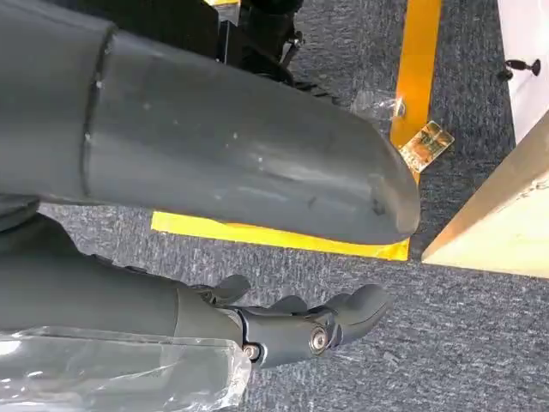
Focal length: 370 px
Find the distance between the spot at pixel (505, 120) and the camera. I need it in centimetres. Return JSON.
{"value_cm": 62.8}

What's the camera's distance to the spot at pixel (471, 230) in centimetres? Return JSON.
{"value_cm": 16.5}

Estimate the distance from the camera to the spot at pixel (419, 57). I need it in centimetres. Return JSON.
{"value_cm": 69.6}

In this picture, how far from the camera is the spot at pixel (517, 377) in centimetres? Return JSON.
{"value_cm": 56.4}

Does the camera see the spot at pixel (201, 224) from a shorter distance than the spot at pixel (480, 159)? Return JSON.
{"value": false}

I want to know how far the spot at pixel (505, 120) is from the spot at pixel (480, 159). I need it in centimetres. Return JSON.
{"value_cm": 8.0}

